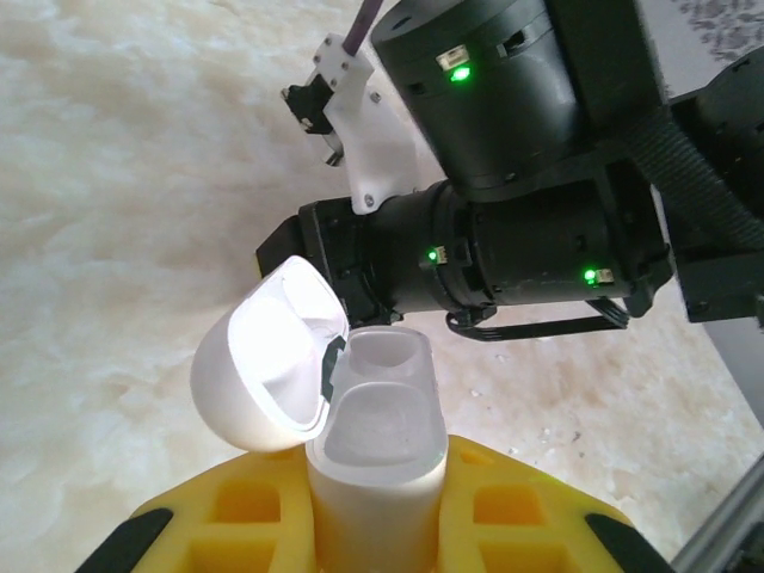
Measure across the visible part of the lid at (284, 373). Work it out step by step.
Actual size ≈ 2.2 cm
Endpoints: (229, 312), (326, 419)
Size in the image = √((326 − 229)² + (419 − 312)²) = 144 px
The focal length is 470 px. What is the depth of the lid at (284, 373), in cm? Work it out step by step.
Distance = focal length × actual size ÷ size in the image = 470 × 2.2 ÷ 144 = 7.2 cm
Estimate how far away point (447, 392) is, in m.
0.364
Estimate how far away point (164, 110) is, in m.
0.338
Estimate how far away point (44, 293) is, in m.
0.248
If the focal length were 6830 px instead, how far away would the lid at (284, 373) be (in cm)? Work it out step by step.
Distance = focal length × actual size ÷ size in the image = 6830 × 2.2 ÷ 144 = 104.3 cm
